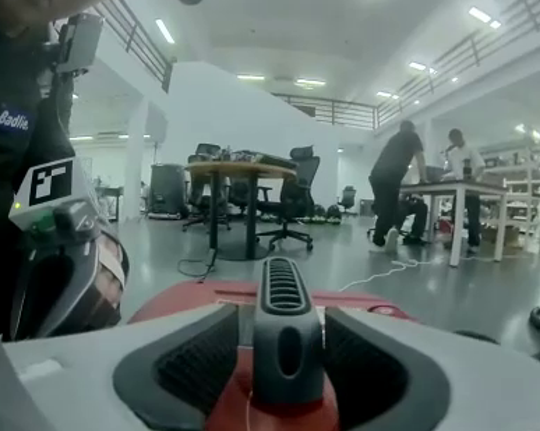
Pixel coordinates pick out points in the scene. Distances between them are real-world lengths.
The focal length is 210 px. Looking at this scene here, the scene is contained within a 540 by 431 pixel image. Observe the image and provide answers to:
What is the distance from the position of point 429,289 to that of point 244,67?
28.214ft

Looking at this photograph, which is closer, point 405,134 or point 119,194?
point 405,134

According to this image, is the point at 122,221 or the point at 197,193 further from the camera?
the point at 122,221

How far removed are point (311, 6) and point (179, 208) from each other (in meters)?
5.70

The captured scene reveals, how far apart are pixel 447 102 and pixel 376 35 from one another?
130.69 inches

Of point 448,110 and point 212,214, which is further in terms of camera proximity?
point 448,110

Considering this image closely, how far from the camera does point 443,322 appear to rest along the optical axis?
0.71 metres

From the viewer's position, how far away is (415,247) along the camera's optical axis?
216.1 cm

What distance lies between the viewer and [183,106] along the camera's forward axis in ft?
12.85

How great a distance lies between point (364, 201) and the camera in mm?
6599

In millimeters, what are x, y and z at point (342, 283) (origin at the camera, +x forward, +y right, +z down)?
(1239, 445, 428)

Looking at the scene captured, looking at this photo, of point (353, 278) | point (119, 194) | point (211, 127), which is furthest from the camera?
point (211, 127)

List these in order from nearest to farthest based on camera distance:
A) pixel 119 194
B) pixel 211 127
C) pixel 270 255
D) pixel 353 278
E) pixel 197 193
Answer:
pixel 353 278 → pixel 270 255 → pixel 197 193 → pixel 119 194 → pixel 211 127

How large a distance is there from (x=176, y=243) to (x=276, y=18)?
615.7 centimetres

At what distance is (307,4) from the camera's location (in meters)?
3.74

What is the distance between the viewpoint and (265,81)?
758.4 cm

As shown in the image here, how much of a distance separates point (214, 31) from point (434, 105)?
6.34 metres

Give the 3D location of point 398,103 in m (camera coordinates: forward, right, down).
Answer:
(4.672, 3.466, -2.994)

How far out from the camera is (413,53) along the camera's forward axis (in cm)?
434.4

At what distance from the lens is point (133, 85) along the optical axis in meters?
2.89

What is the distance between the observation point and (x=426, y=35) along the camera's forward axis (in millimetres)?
3516

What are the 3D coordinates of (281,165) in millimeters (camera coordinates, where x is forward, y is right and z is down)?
(1629, 87, -397)

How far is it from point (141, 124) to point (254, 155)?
9.898 feet
